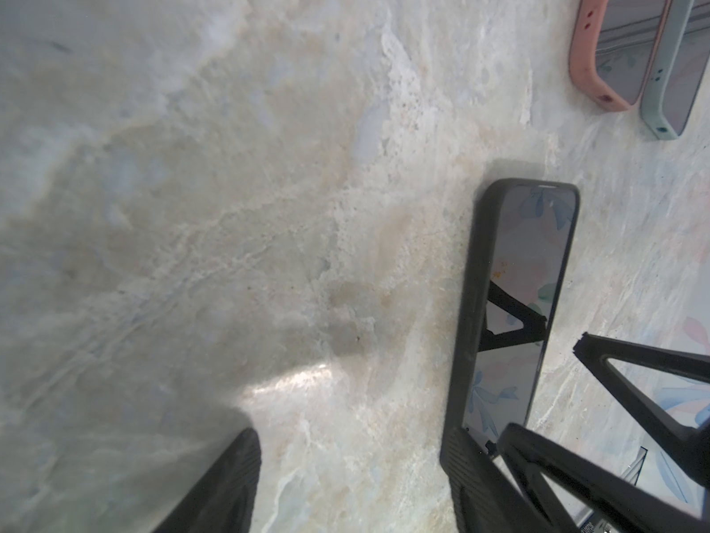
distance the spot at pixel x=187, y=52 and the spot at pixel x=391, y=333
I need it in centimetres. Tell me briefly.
The distance is about 10.3 cm.

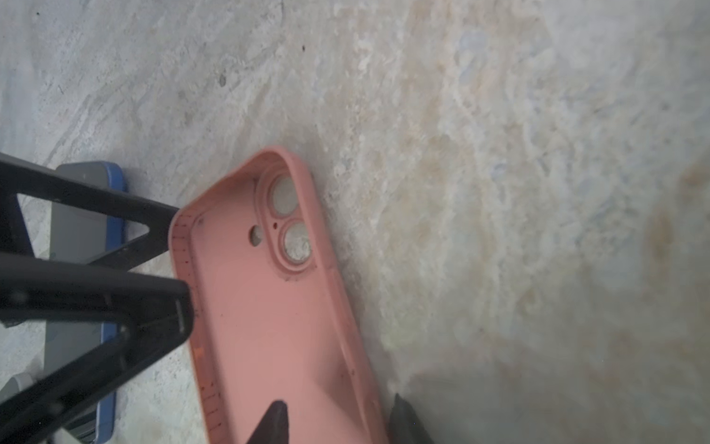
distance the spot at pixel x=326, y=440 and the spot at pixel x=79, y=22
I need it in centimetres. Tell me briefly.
The distance is about 28.5 cm.

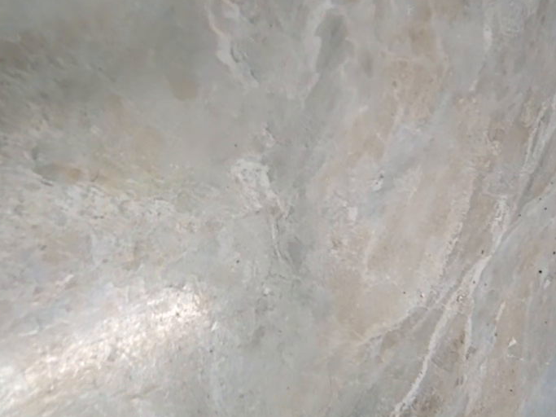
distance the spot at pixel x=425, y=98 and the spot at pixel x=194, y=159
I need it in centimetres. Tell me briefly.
The distance is about 10.9 cm.

